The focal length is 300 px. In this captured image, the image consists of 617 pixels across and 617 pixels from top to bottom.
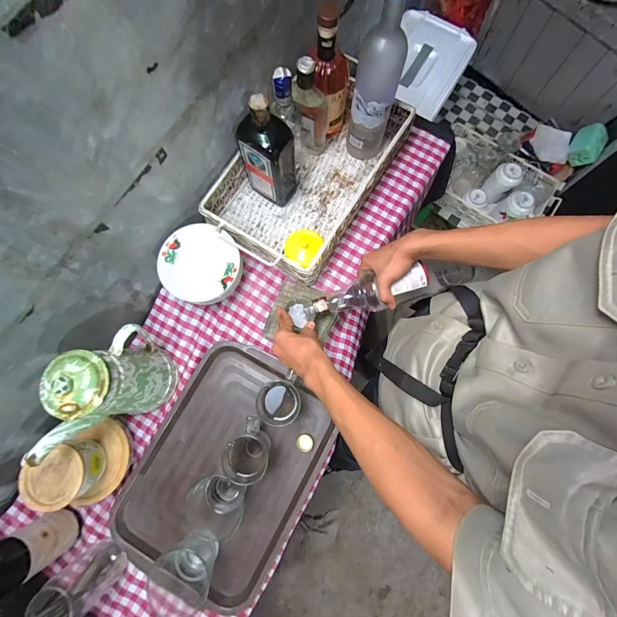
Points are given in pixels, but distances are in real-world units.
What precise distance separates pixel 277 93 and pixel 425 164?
0.357 m

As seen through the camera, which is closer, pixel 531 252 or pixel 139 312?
pixel 531 252

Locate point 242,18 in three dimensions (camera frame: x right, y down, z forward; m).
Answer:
(-0.100, -0.442, 0.458)

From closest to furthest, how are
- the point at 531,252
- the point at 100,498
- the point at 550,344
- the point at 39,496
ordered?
the point at 550,344, the point at 531,252, the point at 39,496, the point at 100,498

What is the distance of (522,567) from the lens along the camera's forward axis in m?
0.193

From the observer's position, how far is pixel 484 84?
3.712 ft

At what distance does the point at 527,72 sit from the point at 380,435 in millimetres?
1499

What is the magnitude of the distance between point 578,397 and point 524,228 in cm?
24.1

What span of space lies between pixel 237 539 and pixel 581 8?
1562 millimetres

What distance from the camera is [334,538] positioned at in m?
1.147

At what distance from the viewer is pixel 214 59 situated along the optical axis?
0.460 metres

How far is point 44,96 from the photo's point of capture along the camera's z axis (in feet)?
0.993

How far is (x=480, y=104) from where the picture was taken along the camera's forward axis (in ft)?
3.629

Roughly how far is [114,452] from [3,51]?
58.0 centimetres

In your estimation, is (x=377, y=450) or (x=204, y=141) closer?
(x=377, y=450)

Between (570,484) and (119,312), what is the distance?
663 millimetres

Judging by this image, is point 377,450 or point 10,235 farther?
point 10,235

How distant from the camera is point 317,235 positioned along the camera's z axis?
0.610 meters

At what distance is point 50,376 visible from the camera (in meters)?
0.420

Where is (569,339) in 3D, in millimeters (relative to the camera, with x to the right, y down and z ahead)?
(239, 29, 275)

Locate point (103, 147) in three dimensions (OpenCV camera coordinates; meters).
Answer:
(-0.260, -0.205, 0.382)

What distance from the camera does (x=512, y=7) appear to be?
0.938 meters

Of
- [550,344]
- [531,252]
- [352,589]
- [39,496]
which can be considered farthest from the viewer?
[352,589]
